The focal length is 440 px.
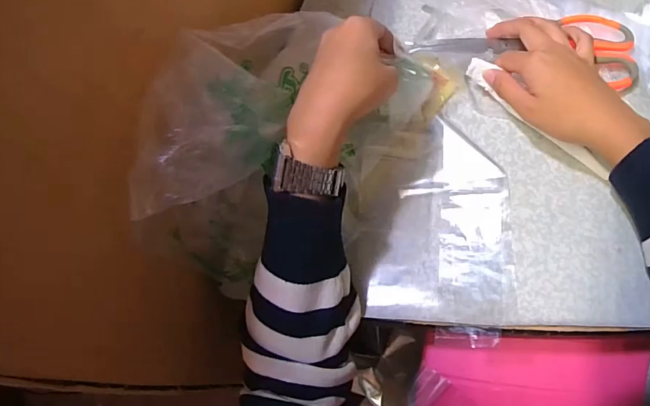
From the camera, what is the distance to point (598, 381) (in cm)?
35.8

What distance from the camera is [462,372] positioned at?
16.03 inches

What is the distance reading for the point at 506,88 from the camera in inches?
12.23

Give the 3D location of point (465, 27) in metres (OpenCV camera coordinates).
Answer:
(0.124, -0.162, 0.367)

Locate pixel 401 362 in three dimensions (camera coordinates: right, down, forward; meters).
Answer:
(0.075, 0.178, 0.461)

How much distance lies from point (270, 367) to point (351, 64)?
8.45 inches

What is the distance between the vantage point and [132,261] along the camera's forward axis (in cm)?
28.0

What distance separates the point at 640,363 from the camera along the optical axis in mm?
348

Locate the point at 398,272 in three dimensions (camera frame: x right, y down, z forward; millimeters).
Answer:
(55, 54, 334)

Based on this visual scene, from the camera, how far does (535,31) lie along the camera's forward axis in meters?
0.304

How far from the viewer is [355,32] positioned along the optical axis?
11.34 inches

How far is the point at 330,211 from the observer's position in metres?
0.293

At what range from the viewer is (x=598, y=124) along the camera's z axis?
0.250m
